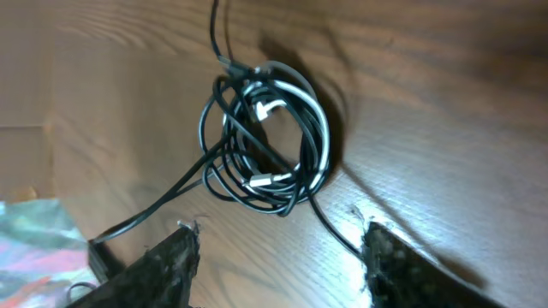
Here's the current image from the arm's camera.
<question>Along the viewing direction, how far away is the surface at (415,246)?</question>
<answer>Around 172 millimeters.</answer>
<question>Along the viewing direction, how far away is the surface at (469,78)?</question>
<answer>Around 147 millimeters.</answer>
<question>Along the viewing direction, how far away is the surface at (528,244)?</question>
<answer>Around 138 millimeters.</answer>
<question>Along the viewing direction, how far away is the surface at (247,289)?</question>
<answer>Around 281 millimeters.</answer>
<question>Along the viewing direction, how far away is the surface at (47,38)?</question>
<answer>Around 674 millimeters.</answer>
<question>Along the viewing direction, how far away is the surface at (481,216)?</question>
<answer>Around 149 millimeters.</answer>
